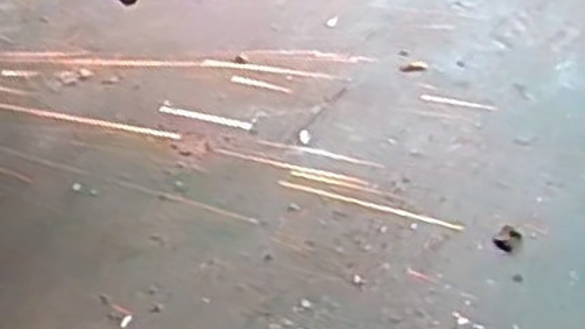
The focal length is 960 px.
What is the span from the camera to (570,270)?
2.754ft

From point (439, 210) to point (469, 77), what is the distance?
0.215 metres

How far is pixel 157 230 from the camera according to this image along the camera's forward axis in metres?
0.938

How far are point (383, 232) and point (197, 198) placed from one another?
0.631ft

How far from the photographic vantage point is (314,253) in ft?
2.964

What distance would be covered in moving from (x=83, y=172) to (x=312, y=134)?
24.4 cm

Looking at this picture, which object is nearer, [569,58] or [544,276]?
[544,276]

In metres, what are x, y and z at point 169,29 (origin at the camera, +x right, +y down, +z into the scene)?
(-0.158, -0.174, 1.243)

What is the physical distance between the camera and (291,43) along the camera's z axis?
118.5 cm

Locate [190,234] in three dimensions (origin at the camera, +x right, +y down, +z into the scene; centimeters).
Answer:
(-9.8, 6.7, 93.2)

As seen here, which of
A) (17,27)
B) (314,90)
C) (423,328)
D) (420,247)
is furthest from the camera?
(17,27)

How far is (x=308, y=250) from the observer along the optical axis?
90.7 centimetres

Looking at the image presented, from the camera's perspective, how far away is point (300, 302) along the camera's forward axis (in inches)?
33.80

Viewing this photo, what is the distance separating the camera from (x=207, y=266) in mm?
901

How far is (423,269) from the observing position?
34.67 inches

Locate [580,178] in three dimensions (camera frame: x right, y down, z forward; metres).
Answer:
(0.288, 0.014, 0.944)

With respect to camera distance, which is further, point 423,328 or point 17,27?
point 17,27

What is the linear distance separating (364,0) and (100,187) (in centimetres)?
45.0

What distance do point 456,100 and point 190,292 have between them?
377mm

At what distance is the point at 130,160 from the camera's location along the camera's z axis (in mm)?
1015

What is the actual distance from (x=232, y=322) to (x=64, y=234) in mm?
209

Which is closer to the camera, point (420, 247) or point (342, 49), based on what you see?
point (420, 247)

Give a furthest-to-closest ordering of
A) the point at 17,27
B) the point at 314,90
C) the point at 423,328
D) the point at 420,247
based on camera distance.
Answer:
the point at 17,27 → the point at 314,90 → the point at 420,247 → the point at 423,328
